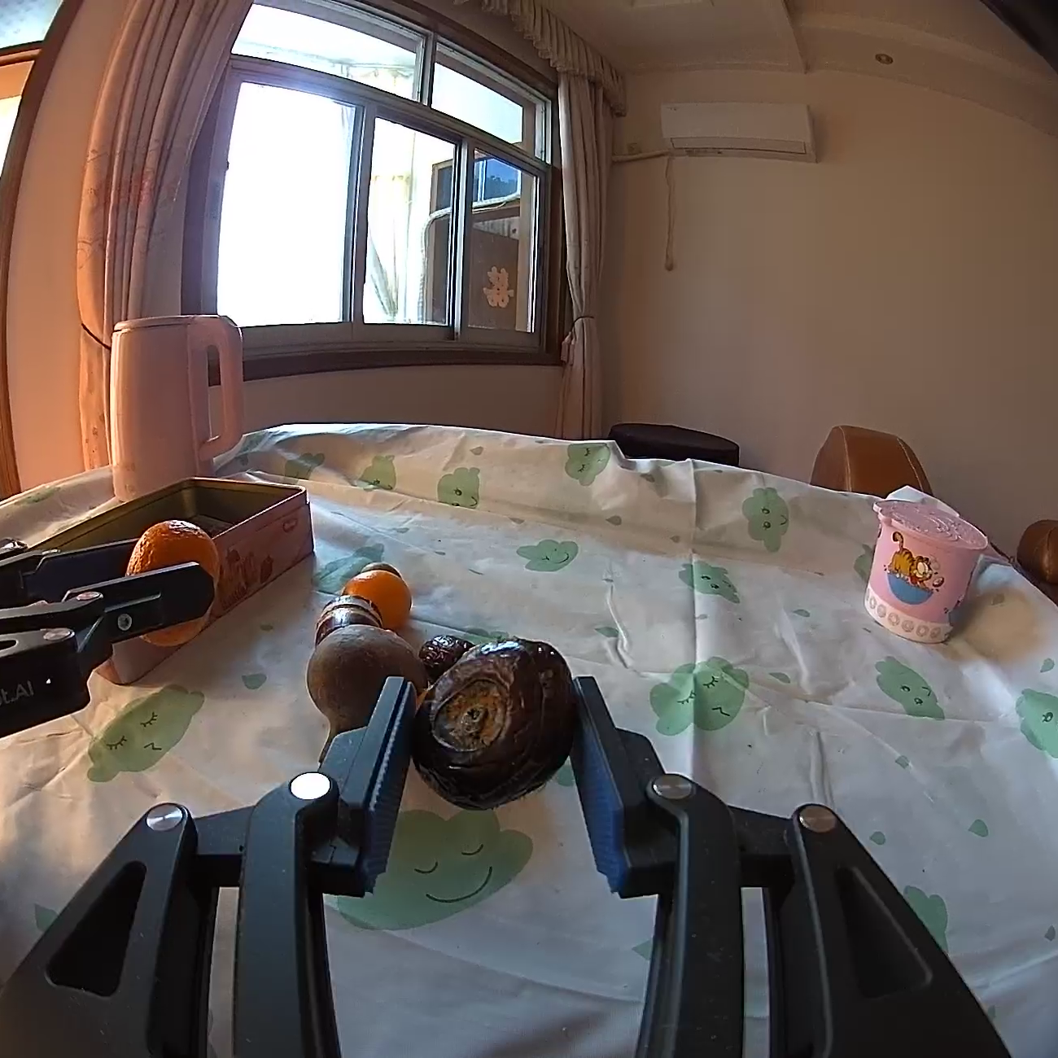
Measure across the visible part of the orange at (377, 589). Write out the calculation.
Actual size ≈ 3.6 cm
Edges: (358, 573), (408, 614)
Size in pixels = √((408 - 358)² + (614 - 573)²) = 65 px
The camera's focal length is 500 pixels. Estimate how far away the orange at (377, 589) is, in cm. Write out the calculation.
Distance = focal length × actual size / size in pixels = 500 × 3.6 / 65 = 27.7 cm
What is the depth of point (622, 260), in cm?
224.8
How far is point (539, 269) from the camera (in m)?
2.108
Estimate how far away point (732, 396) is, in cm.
215.6
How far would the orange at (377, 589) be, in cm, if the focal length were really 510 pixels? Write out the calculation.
Distance = focal length × actual size / size in pixels = 510 × 3.6 / 65 = 28.2 cm
